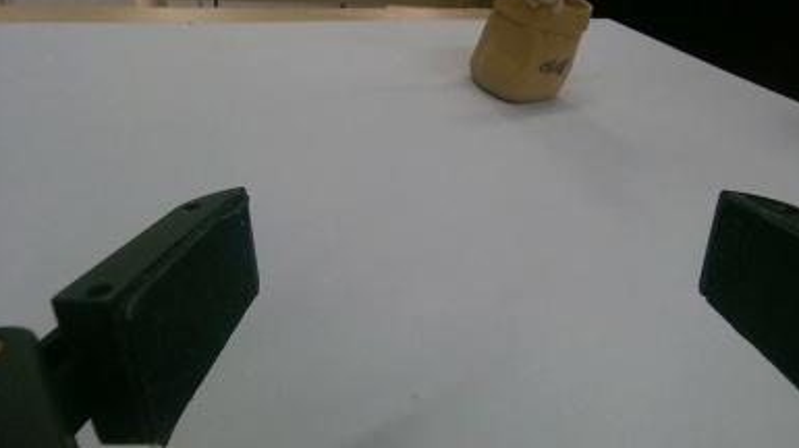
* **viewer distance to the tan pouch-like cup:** 33.4 centimeters
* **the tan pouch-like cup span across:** 7.5 centimeters
